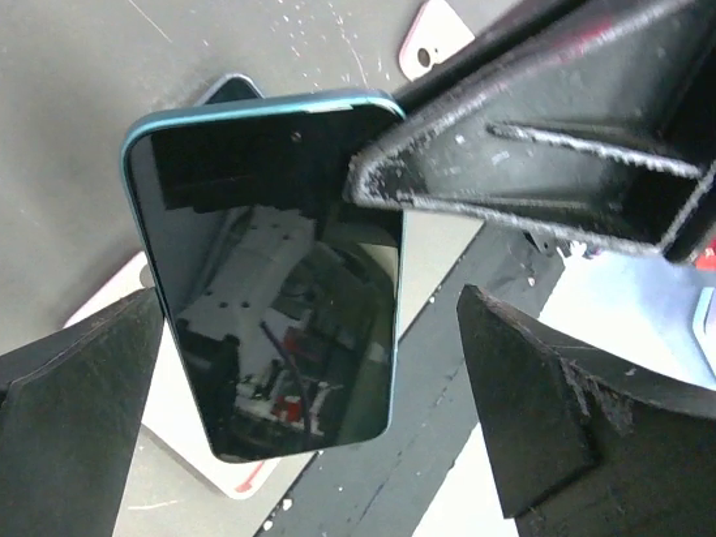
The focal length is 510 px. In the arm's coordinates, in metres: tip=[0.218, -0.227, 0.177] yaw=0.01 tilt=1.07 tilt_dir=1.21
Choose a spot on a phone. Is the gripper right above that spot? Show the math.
Phone: at (277, 274)
Where the gripper would land: (308, 301)
Gap right in the picture ~ -0.012 m
Gap up in the picture ~ 0.007 m
Picture right, in the arm's axes = (cos(yaw), sin(yaw)) = (cos(0.01), sin(0.01)) = (1.000, 0.010)
Picture up, in the arm's axes = (-sin(yaw), cos(yaw)) = (-0.010, 1.000)
Move = gap right * picture right + gap up * picture up = -0.012 * (1.000, 0.010) + 0.007 * (-0.010, 1.000) = (-0.012, 0.007) m
Goal = tip + move = (0.218, -0.227) + (-0.012, 0.007) = (0.206, -0.220) m
Length of the move = sqrt((-0.012)**2 + 0.007**2) = 0.014 m
Lined up (within 0.02 m)? 0.014 < 0.02, so yes
